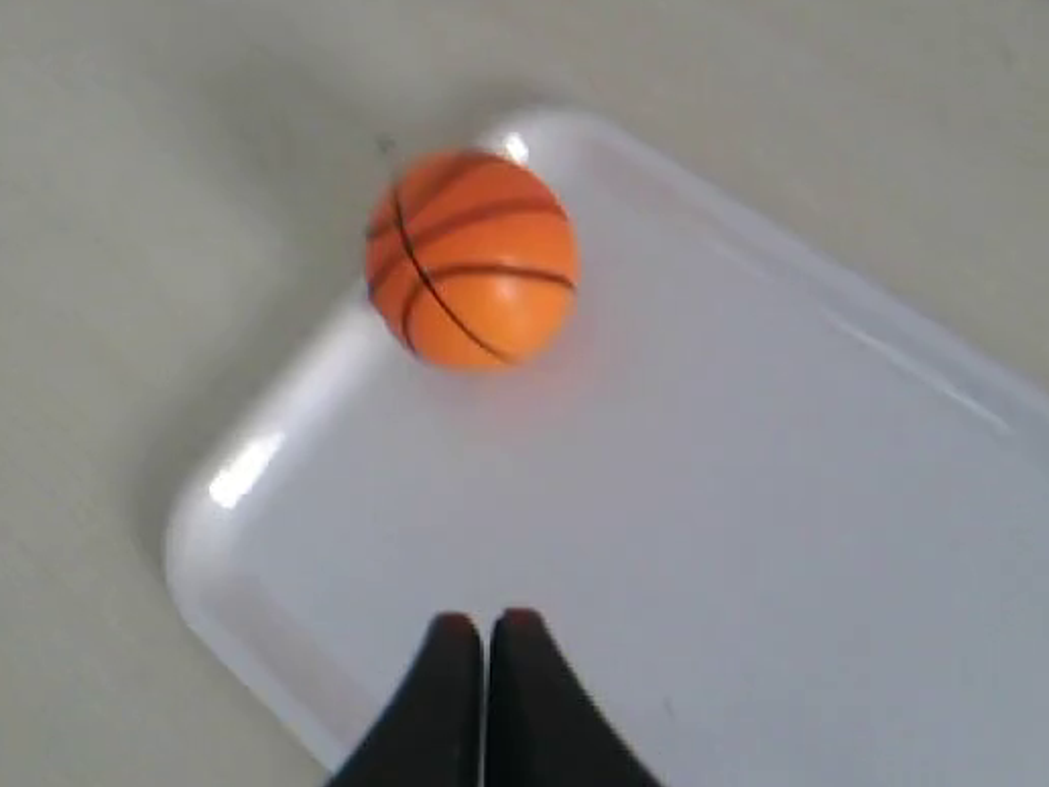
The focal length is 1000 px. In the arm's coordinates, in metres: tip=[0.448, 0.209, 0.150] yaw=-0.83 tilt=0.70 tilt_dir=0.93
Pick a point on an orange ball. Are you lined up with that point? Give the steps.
Orange ball: at (470, 255)
Spot straight below the gripper: (569, 733)
Offset right in the image ≈ -0.019 m
Offset up in the image ≈ 0.112 m
Image right, in the arm's axes = (cos(yaw), sin(yaw)) = (cos(-0.83), sin(-0.83)) = (0.675, -0.738)
Image up, in the arm's axes = (-sin(yaw), cos(yaw)) = (0.738, 0.675)
Move = offset right × image right + offset up × image up = -0.019 × (0.675, -0.738) + 0.112 × (0.738, 0.675) = (0.070, 0.090) m
New position = tip + move = (0.448, 0.209) + (0.070, 0.090) = (0.518, 0.299) m
Distance to move = √(0.070² + 0.090²) = 0.114 m
Lined up (within 0.02 m)? 0.114 ≥ 0.02, so no
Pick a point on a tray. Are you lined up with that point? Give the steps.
Tray: at (761, 503)
Spot straight below the gripper: (569, 733)
Offset right in the image ≈ 0.054 m
Offset up in the image ≈ 0.062 m
Image right, in the arm's axes = (cos(yaw), sin(yaw)) = (cos(-0.83), sin(-0.83)) = (0.675, -0.738)
Image up, in the arm's axes = (-sin(yaw), cos(yaw)) = (0.738, 0.675)
Move = offset right × image right + offset up × image up = 0.054 × (0.675, -0.738) + 0.062 × (0.738, 0.675) = (0.082, 0.002) m
New position = tip + move = (0.448, 0.209) + (0.082, 0.002) = (0.530, 0.211) m
Distance to move = √(0.082² + 0.002²) = 0.082 m
Lined up (within 0.02 m)? 0.082 ≥ 0.02, so no
